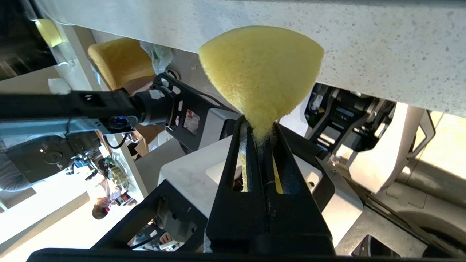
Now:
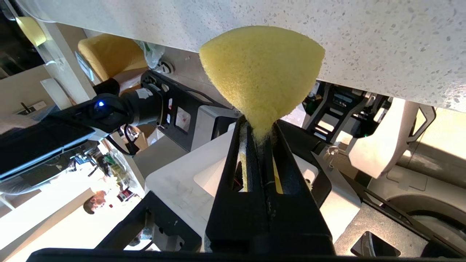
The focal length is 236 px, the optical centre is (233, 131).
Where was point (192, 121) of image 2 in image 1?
[201, 123]
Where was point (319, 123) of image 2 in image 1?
[321, 135]
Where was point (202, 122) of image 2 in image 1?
[211, 124]
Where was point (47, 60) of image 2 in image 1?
[60, 61]
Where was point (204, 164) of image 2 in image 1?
[214, 160]
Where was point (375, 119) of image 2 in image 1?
[375, 134]
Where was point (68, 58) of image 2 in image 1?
[81, 60]
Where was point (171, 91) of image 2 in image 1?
[182, 93]
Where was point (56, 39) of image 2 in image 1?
[72, 41]
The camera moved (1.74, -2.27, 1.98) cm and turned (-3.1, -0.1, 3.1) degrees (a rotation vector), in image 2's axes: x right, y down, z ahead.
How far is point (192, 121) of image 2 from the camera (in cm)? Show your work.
Same point in image 1: (201, 123)
Lens distortion: small
With the camera's turn undone = (201, 123) rotated by (3.1, 0.1, -3.1) degrees = (201, 112)
Disparity in x = 201 - 192 = 9 px, too small to triangulate
Estimated depth ~ 55.7 cm
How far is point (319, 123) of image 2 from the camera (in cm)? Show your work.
Same point in image 1: (321, 135)
Lens distortion: small
With the camera's turn undone = (321, 135) rotated by (3.1, 0.1, -3.1) degrees = (321, 117)
Disparity in y = 117 - 123 = -6 px, too small to triangulate
Estimated depth ~ 95.7 cm
